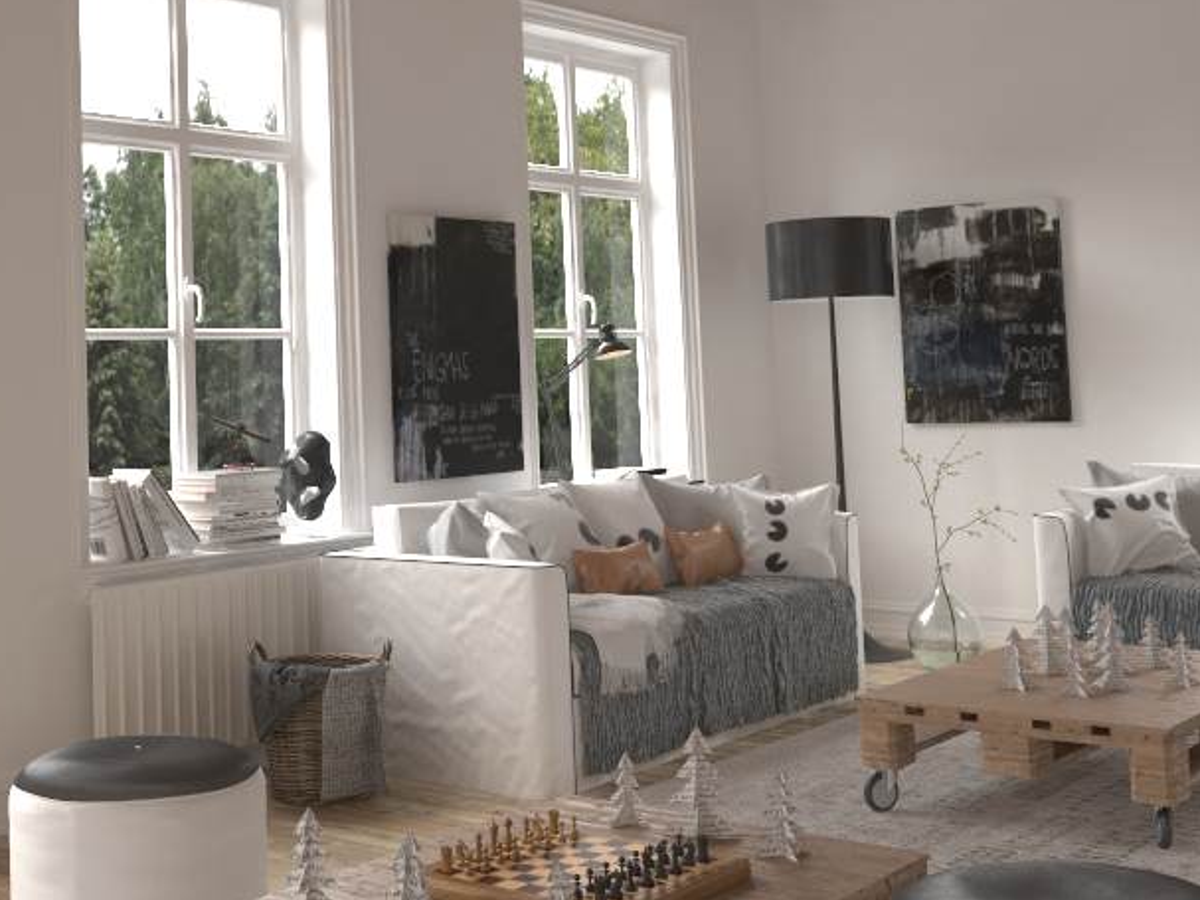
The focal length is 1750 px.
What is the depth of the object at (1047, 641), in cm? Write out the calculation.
Edges: (1045, 605), (1031, 674)
Real size ≈ 19.6 cm
Size in pixels = √((1045 − 1031)² + (674 − 605)²) = 70 px
Depth = focal length × real size ÷ size in pixels = 1750 × 19.6 ÷ 70 = 490.0 cm
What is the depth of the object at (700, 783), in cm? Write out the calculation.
Edges: (694, 729), (733, 839)
Real size ≈ 21.7 cm
Size in pixels = √((733 − 694)² + (839 − 729)²) = 117 px
Depth = focal length × real size ÷ size in pixels = 1750 × 21.7 ÷ 117 = 324.6 cm
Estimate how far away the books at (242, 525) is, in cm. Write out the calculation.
Edges: (194, 530), (280, 523)
Real size ≈ 26.7 cm
Size in pixels = √((280 − 194)² + (530 − 523)²) = 86 px
Depth = focal length × real size ÷ size in pixels = 1750 × 26.7 ÷ 86 = 543.3 cm
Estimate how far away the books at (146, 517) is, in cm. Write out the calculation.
Edges: (136, 484), (159, 557)
Real size ≈ 22.2 cm
Size in pixels = √((159 − 136)² + (557 − 484)²) = 77 px
Depth = focal length × real size ÷ size in pixels = 1750 × 22.2 ÷ 77 = 504.5 cm
